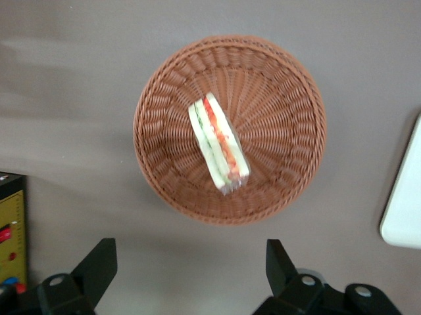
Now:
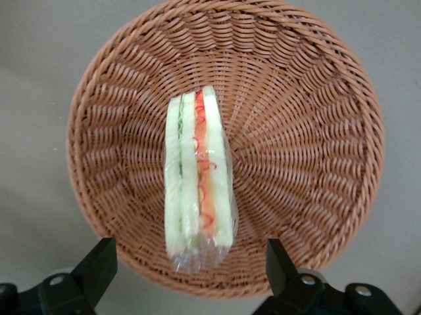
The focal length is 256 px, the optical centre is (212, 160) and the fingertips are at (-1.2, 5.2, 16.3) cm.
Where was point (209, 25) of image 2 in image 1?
[200, 58]
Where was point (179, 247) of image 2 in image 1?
[222, 182]
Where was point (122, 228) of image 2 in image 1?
[180, 196]
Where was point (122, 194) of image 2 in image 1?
[173, 176]
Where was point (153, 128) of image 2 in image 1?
[181, 128]
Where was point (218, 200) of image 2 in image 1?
[235, 153]
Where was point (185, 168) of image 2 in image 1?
[211, 142]
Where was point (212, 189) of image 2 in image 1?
[230, 148]
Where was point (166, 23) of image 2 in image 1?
[176, 65]
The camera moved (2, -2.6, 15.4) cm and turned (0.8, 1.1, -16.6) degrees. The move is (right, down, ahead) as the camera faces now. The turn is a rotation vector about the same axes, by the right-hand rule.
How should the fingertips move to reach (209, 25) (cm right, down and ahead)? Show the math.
In image 1: (200, 58)
Lens distortion: small
With the camera's turn undone = (200, 58) rotated by (-0.8, -1.1, 16.6) degrees = (224, 62)
Parallax in y = 62 - 25 = 37 px
Pixels from centre = 62 - 160 = -98 px
Depth = (focal length · move down - pixels from centre · move ahead) / parallax = (256 · (-2.6) - (-98) · 15.4) / 37 = (-665.6 - (-1509.2)) / 37 = 843.6 / 37 = 22.8 cm
Right of the camera ≈ -0.2 cm
Down from the camera ≈ -12.2 cm
From the fingertips = (right, down, depth) - fingertips = (-0.2, -12.2, 22.8) - (-1.2, 5.2, 16.3) = (1.0, -17.4, 6.5) cm
Between the fingers? no
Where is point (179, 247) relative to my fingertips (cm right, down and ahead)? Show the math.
In image 1: (222, 182)
Lens distortion: small
With the camera's turn undone = (222, 182) rotated by (-0.8, -1.1, 16.6) degrees = (210, 187)
Parallax in y = 187 - 247 = -60 px
Pixels from centre = 187 - 160 = 27 px
Depth = (focal length · move down - pixels from centre · move ahead) / parallax = (256 · (-2.6) - 27 · 15.4) / (-60) = (-665.6 - 415.8) / (-60) = -1081.4 / (-60) = 18.0 cm
Right of the camera = (x - centre x) · depth / focal length = (179 - 212) · 18.0 / 256 = -2.3 cm
Down from the camera = (y - centre y) · depth / focal length = (247 - 160) · 18.0 / 256 = 6.1 cm
From the fingertips = (right, down, depth) - fingertips = (-2.3, 6.1, 18.0) - (-1.2, 5.2, 16.3) = (-1.1, 0.9, 1.7) cm
Between the fingers? maybe
